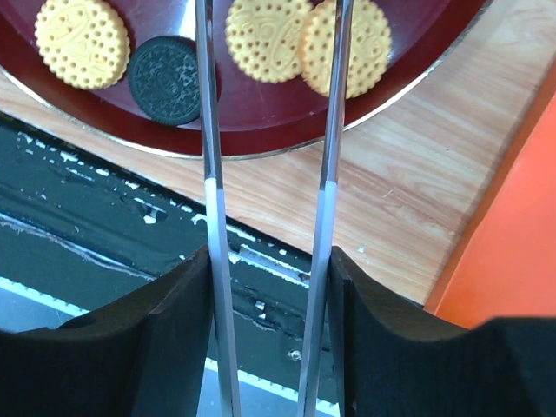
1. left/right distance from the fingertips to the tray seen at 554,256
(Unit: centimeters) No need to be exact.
18 centimeters to the right
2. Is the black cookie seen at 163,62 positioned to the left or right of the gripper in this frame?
left
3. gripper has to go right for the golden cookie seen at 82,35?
no
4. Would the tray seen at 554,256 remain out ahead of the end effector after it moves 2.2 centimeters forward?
yes
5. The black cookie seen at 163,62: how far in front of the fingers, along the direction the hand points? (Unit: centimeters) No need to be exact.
10 centimeters
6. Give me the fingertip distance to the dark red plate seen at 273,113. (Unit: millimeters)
98 millimeters
